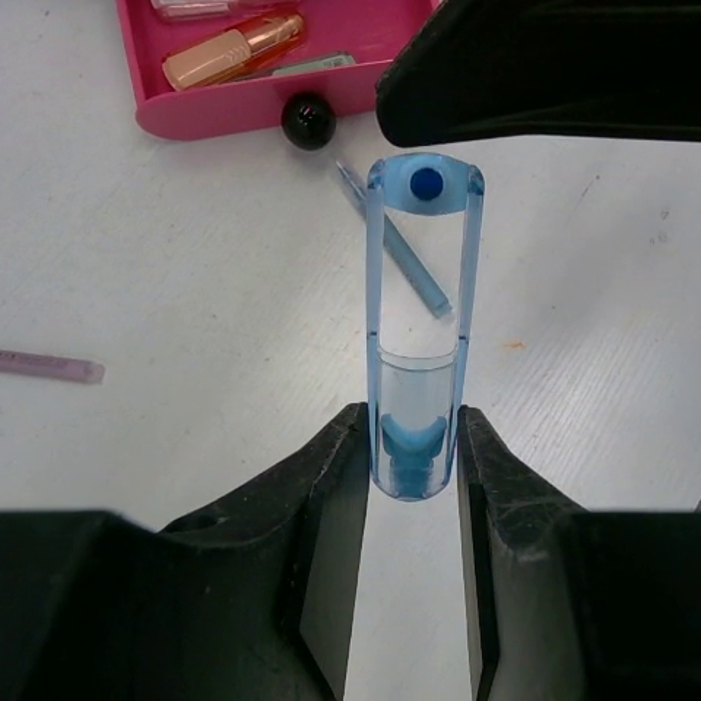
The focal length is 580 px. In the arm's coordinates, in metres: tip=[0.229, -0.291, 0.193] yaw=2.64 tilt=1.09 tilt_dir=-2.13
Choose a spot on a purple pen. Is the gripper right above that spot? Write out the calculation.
Purple pen: at (5, 364)
Going straight down, the gripper lands at: (413, 420)
Error right in the picture ≈ -0.205 m
Error up in the picture ≈ 0.041 m
Picture right, in the arm's axes = (cos(yaw), sin(yaw)) = (cos(2.64), sin(2.64)) = (-0.877, 0.481)
Picture up, in the arm's axes = (-sin(yaw), cos(yaw)) = (-0.481, -0.877)
Move = error right × picture right + error up × picture up = -0.205 × (-0.877, 0.481) + 0.041 × (-0.481, -0.877) = (0.160, -0.135) m
New position = tip + move = (0.229, -0.291) + (0.160, -0.135) = (0.389, -0.426) m
Length of the move = √(0.160² + (-0.135)²) = 0.209 m
Lined up (within 0.02 m)? 0.209 ≥ 0.02, so no
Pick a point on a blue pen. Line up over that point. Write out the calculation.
Blue pen: at (405, 256)
Going straight down, the gripper lands at: (413, 420)
Error right in the picture ≈ 0.006 m
Error up in the picture ≈ 0.110 m
Picture right, in the arm's axes = (cos(yaw), sin(yaw)) = (cos(2.64), sin(2.64)) = (-0.877, 0.481)
Picture up, in the arm's axes = (-sin(yaw), cos(yaw)) = (-0.481, -0.877)
Move = error right × picture right + error up × picture up = 0.006 × (-0.877, 0.481) + 0.110 × (-0.481, -0.877) = (-0.058, -0.094) m
New position = tip + move = (0.229, -0.291) + (-0.058, -0.094) = (0.171, -0.385) m
Length of the move = √((-0.058)² + (-0.094)²) = 0.110 m
Lined up before the move (within 0.02 m)? 0.110 ≥ 0.02, so no
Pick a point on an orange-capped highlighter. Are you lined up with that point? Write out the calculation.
Orange-capped highlighter: at (256, 43)
Going straight down, the gripper lands at: (413, 420)
Error right in the picture ≈ -0.083 m
Error up in the picture ≈ 0.228 m
Picture right, in the arm's axes = (cos(yaw), sin(yaw)) = (cos(2.64), sin(2.64)) = (-0.877, 0.481)
Picture up, in the arm's axes = (-sin(yaw), cos(yaw)) = (-0.481, -0.877)
Move = error right × picture right + error up × picture up = -0.083 × (-0.877, 0.481) + 0.228 × (-0.481, -0.877) = (-0.037, -0.240) m
New position = tip + move = (0.229, -0.291) + (-0.037, -0.240) = (0.192, -0.531) m
Length of the move = √((-0.037)² + (-0.240)²) = 0.243 m
Lined up (within 0.02 m)? 0.243 ≥ 0.02, so no
